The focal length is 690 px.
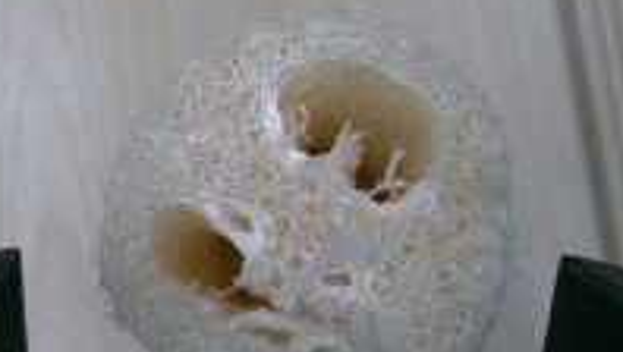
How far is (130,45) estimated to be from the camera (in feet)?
0.600

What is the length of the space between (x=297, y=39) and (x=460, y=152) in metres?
0.029

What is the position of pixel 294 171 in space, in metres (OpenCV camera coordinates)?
(-0.003, -0.001, 0.100)

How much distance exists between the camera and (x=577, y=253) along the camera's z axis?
181mm

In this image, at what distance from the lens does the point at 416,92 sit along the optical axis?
102 millimetres

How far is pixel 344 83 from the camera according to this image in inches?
4.10

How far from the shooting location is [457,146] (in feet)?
0.324

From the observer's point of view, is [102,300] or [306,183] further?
[102,300]

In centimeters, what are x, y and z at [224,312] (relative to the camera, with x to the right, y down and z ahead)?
(-1.2, 1.9, 9.1)

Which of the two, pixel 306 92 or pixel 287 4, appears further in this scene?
pixel 287 4

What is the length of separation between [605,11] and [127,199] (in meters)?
0.145

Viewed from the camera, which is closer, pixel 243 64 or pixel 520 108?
pixel 243 64

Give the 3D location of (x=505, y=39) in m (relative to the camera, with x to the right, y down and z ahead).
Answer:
(0.049, -0.035, 0.190)

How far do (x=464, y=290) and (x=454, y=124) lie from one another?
0.023 meters

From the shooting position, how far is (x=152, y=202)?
99 millimetres

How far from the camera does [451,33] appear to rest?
0.620ft

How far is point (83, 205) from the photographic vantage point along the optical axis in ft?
0.573

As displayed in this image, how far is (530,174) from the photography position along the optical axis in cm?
18.4

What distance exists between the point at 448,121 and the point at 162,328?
4.9 cm

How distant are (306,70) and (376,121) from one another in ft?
0.041

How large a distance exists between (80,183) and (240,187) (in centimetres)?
9.2
